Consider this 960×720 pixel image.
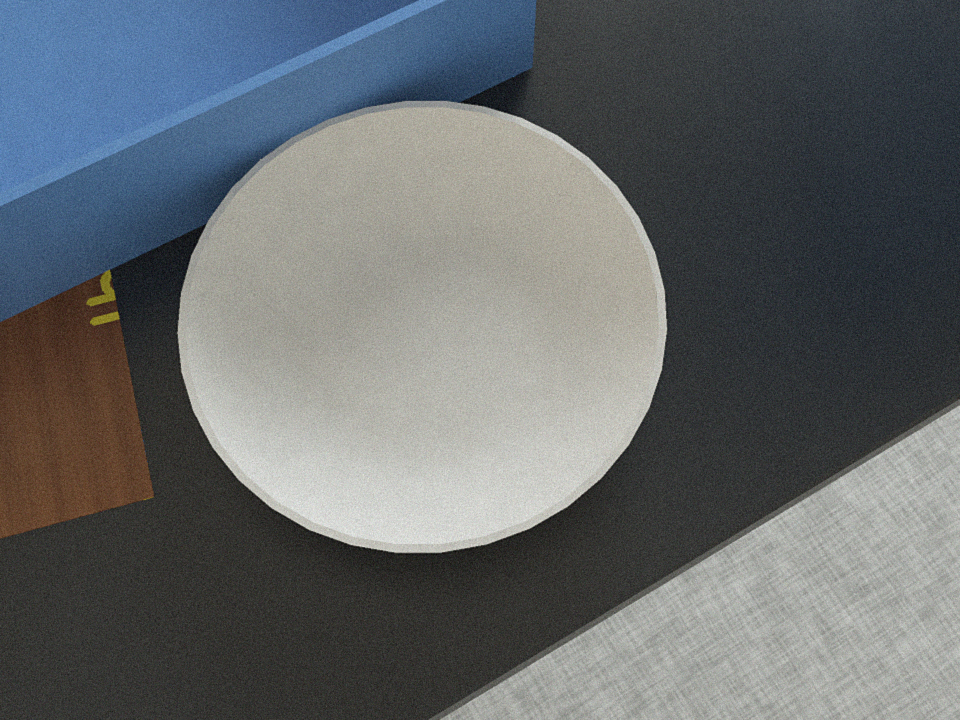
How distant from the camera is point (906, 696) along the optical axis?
1329mm

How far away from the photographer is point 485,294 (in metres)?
0.51

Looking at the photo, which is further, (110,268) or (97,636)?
(110,268)

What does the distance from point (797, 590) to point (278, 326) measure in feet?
3.30

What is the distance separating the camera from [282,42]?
55.4 centimetres

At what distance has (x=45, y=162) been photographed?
53.4 centimetres

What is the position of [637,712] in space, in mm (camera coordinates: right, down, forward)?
(168, 375, 1325)

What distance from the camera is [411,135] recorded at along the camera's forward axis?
512mm

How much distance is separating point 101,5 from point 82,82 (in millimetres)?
41

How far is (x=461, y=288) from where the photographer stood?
512 mm

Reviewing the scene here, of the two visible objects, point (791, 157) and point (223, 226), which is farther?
point (791, 157)

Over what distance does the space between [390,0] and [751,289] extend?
0.683ft

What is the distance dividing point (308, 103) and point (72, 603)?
21.2 centimetres

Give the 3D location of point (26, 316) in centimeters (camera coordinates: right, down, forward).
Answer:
(-18.7, -1.8, 51.2)

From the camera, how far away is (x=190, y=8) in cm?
56.1

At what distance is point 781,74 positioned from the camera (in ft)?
1.81

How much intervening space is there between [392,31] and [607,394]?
16.2 centimetres

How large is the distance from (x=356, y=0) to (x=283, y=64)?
11.0cm

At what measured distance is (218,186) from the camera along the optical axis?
1.663 ft

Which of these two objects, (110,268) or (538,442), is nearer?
(538,442)

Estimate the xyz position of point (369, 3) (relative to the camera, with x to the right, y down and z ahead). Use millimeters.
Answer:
(-50, -161, 561)
